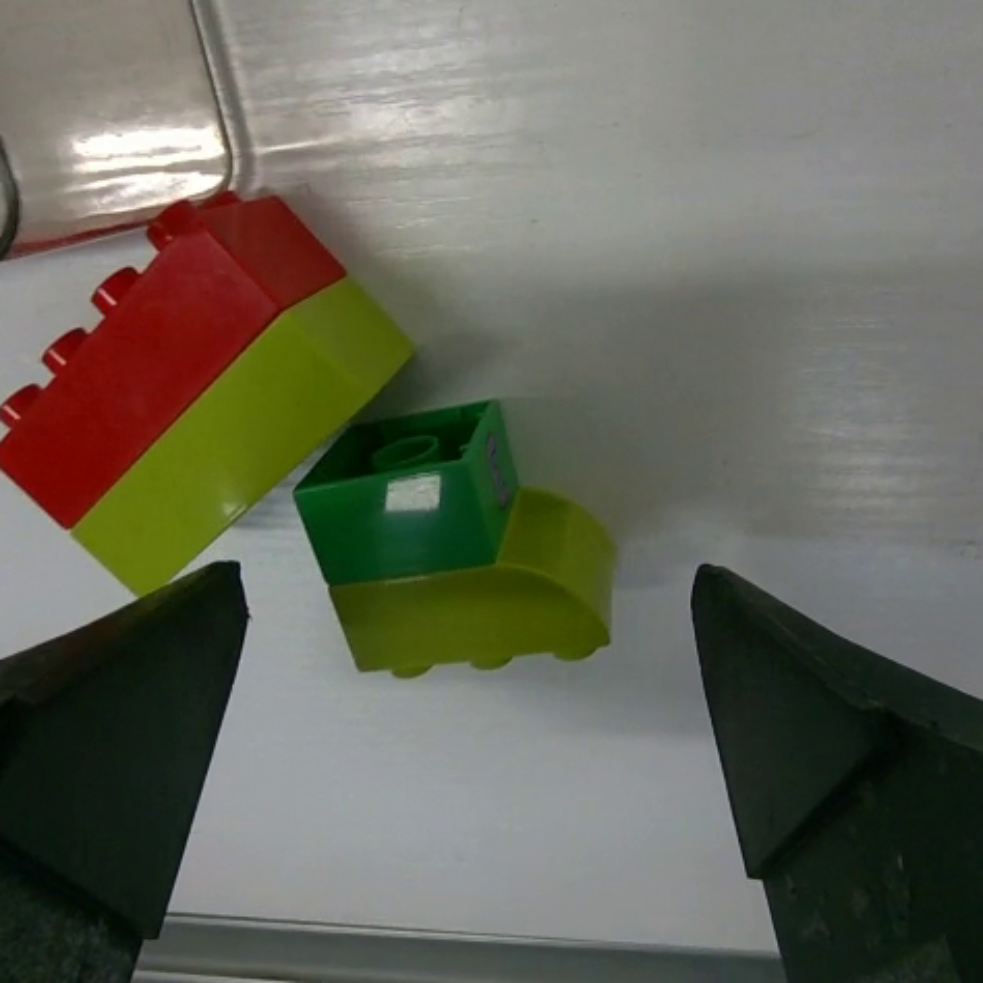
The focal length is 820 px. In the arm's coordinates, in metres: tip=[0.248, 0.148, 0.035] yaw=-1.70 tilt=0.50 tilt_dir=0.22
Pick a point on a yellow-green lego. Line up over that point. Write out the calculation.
Yellow-green lego: at (334, 349)
Going straight down, the gripper lands at: (465, 584)
Offset right in the picture ~ -0.019 m
Offset up in the picture ~ 0.044 m
Picture right, in the arm's axes = (cos(yaw), sin(yaw)) = (cos(-1.70), sin(-1.70)) = (-0.129, -0.992)
Picture up, in the arm's axes = (-sin(yaw), cos(yaw)) = (0.992, -0.129)
Move = offset right * picture right + offset up * picture up = -0.019 * (-0.129, -0.992) + 0.044 * (0.992, -0.129) = (0.046, 0.013) m
New position = tip + move = (0.248, 0.148) + (0.046, 0.013) = (0.294, 0.161) m
Distance to move = sqrt(0.046**2 + 0.013**2) = 0.048 m
Lined up already (within 0.02 m)? 0.048 >= 0.02, so no
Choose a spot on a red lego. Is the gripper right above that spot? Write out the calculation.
Red lego: at (237, 262)
Going straight down, the gripper lands at: (465, 584)
Offset right in the picture ~ -0.033 m
Offset up in the picture ~ 0.057 m
Picture right, in the arm's axes = (cos(yaw), sin(yaw)) = (cos(-1.70), sin(-1.70)) = (-0.129, -0.992)
Picture up, in the arm's axes = (-sin(yaw), cos(yaw)) = (0.992, -0.129)
Move = offset right * picture right + offset up * picture up = -0.033 * (-0.129, -0.992) + 0.057 * (0.992, -0.129) = (0.061, 0.025) m
New position = tip + move = (0.248, 0.148) + (0.061, 0.025) = (0.309, 0.173) m
Distance to move = sqrt(0.061**2 + 0.025**2) = 0.066 m
Lined up (within 0.02 m)? 0.066 >= 0.02, so no
